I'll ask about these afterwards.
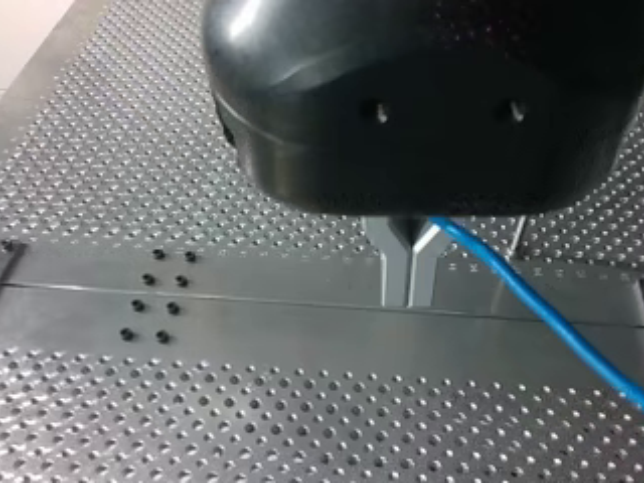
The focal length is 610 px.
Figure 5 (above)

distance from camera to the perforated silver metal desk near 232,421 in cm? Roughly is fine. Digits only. 47
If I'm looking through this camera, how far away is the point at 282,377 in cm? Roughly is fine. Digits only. 49
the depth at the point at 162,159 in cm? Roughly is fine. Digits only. 68
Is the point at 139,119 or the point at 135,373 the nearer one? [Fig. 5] point at 135,373
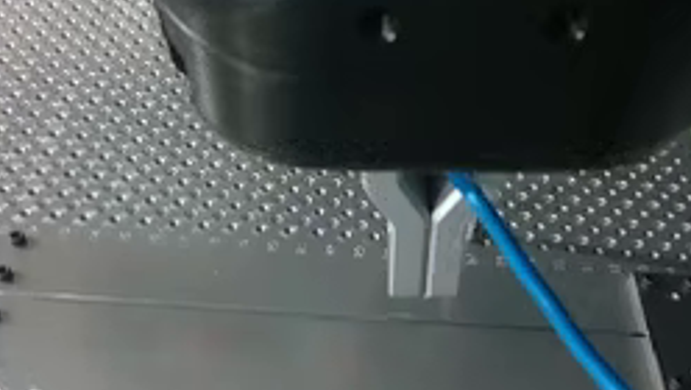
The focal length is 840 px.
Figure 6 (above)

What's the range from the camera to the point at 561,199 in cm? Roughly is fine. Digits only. 63
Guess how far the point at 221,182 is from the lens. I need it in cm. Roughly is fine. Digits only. 62
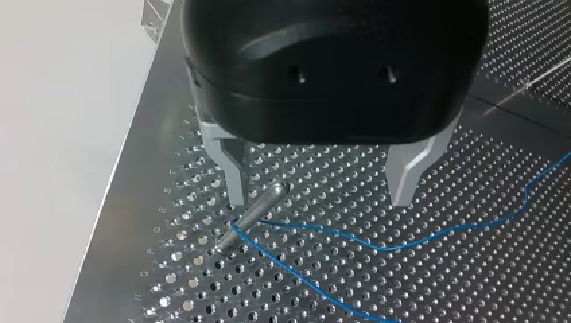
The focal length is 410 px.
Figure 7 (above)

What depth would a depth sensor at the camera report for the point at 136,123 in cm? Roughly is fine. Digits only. 41
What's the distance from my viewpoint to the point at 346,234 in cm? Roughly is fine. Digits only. 45
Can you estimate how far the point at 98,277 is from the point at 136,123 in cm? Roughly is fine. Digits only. 15
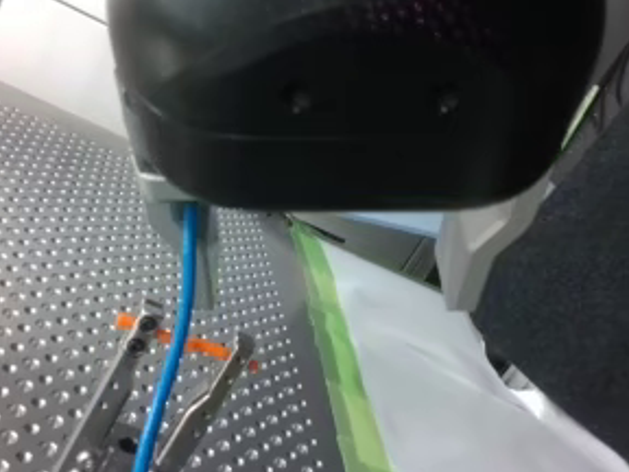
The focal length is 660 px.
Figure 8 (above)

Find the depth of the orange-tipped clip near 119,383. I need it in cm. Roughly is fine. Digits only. 17
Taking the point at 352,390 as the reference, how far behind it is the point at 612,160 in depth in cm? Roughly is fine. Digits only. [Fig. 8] 29
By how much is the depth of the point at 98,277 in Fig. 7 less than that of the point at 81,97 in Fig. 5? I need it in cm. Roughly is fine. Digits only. 42
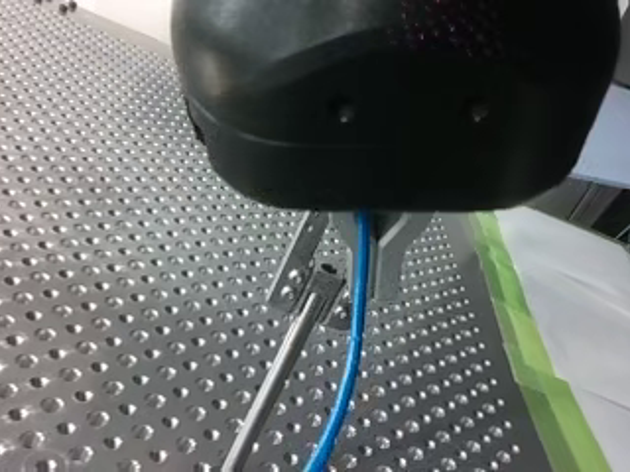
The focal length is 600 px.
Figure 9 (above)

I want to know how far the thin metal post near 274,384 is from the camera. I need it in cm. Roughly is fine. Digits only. 22
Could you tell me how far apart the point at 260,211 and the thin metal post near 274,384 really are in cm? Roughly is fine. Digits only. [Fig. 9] 28
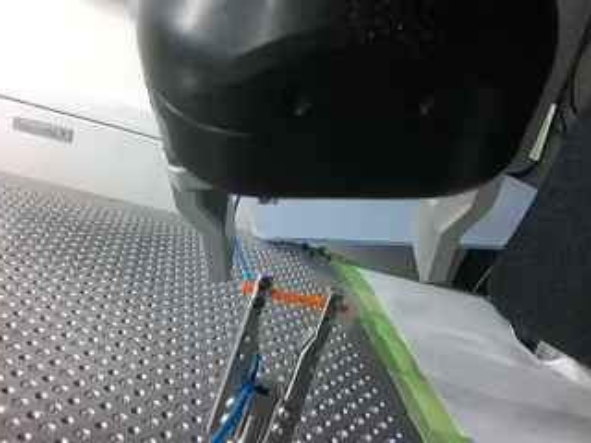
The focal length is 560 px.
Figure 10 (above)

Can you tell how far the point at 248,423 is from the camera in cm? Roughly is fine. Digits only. 20
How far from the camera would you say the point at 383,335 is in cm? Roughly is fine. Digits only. 62
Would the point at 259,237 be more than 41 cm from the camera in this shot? yes
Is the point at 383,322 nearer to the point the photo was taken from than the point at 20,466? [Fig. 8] no
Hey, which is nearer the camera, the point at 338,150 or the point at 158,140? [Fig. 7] point at 158,140
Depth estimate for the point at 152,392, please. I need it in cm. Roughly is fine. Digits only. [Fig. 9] 29
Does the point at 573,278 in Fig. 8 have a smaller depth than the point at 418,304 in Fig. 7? no
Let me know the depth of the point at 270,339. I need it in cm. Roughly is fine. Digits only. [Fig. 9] 36
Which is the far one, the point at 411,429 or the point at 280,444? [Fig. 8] point at 411,429
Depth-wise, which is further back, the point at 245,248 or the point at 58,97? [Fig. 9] point at 58,97
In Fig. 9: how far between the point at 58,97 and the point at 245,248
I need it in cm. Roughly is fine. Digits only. 23
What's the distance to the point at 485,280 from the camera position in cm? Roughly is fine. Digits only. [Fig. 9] 55
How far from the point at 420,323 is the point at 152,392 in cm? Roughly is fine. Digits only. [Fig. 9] 22
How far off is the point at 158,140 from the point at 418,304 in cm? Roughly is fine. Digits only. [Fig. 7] 33
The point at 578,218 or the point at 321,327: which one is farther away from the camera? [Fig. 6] point at 578,218
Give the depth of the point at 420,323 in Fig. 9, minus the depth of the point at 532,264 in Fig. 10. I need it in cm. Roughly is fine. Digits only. -41
